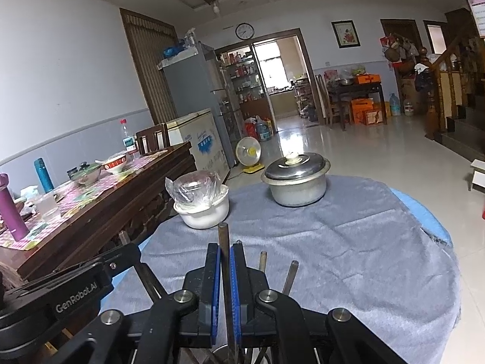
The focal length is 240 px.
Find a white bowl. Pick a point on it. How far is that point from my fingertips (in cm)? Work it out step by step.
Where the fingertips would meet: pixel (224, 252), depth ≈ 12.9 cm
White bowl: pixel (197, 219), depth ≈ 69.8 cm
Forward = object depth − fingertip depth = 69.8 − 12.9 = 56.9 cm
Right of the fingertips ≈ -7.4 cm
Down from the fingertips ≈ 5.8 cm
Straight-line distance = √(forward² + right² + down²) = √(56.9² + (-7.4)² + 5.8²) = 57.7 cm
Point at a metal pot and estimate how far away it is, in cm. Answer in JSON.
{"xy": [295, 177], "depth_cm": 63.8}
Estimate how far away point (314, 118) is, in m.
4.649
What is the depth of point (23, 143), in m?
1.129
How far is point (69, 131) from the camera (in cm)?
153.7
